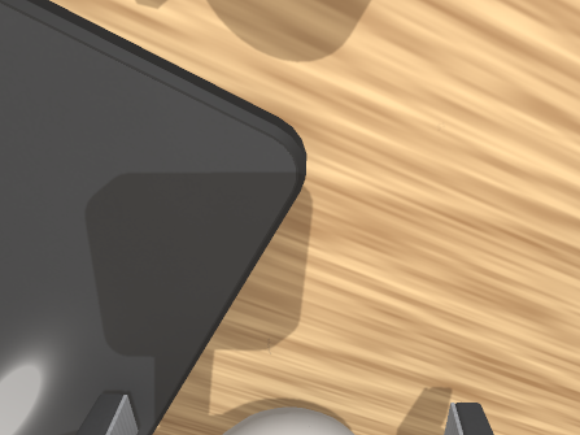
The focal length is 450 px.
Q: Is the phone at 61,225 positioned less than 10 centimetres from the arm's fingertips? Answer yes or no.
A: yes
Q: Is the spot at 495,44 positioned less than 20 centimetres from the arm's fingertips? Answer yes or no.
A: yes
